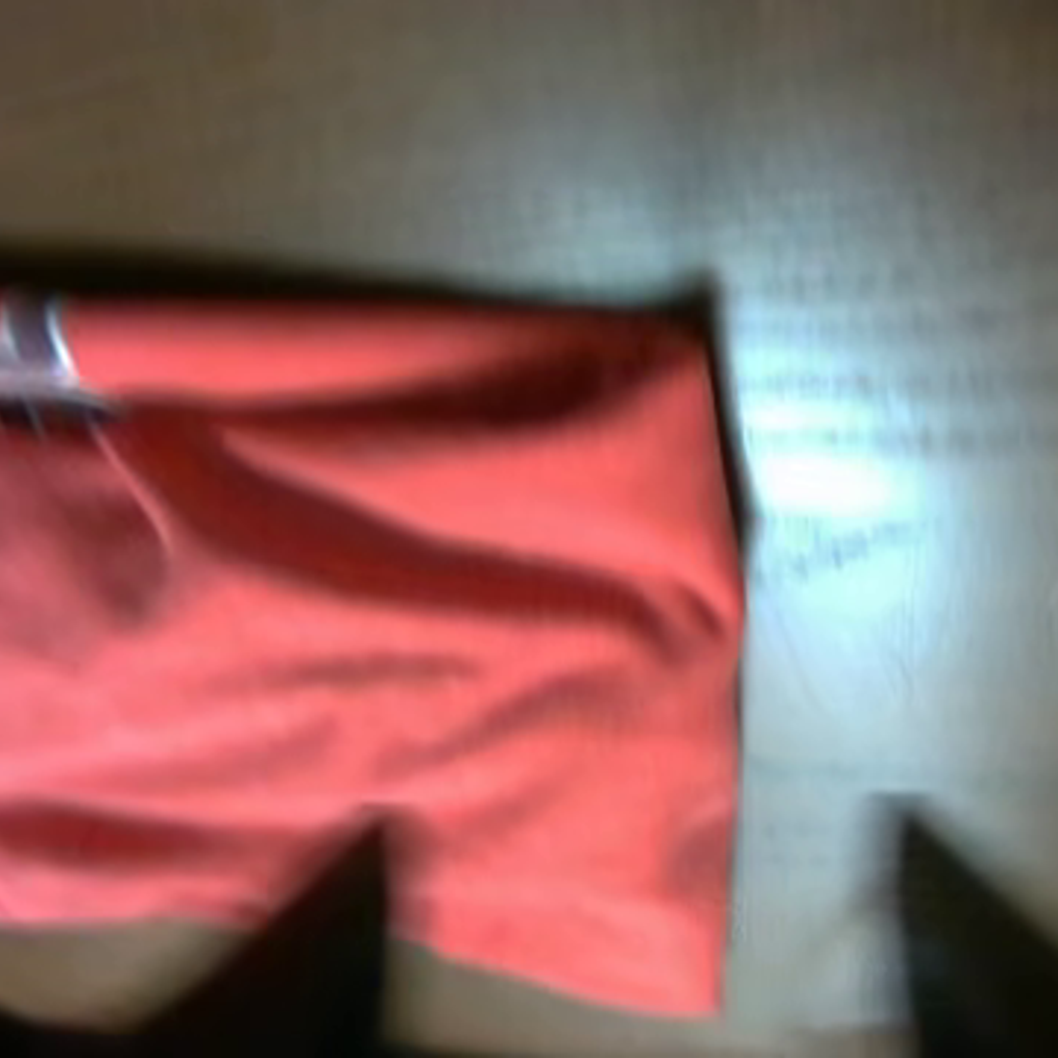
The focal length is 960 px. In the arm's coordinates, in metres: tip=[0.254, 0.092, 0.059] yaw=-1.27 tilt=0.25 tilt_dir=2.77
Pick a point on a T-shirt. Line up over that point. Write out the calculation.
T-shirt: pixel (195, 577)
Going straight down, the gripper lands at: (706, 487)
Gap right in the picture ≈ -0.093 m
Gap up in the picture ≈ -0.026 m
Picture right, in the arm's axes = (cos(yaw), sin(yaw)) = (cos(-1.27), sin(-1.27)) = (0.296, -0.955)
Picture up, in the arm's axes = (-sin(yaw), cos(yaw)) = (0.955, 0.296)
Move = gap right × picture right + gap up × picture up = -0.093 × (0.296, -0.955) + (-0.026) × (0.955, 0.296) = (-0.052, 0.081) m
New position = tip + move = (0.254, 0.092) + (-0.052, 0.081) = (0.202, 0.173) m
Distance to move = √((-0.052)² + 0.081²) = 0.096 m
Already lined up (within 0.02 m)? 0.096 ≥ 0.02, so no
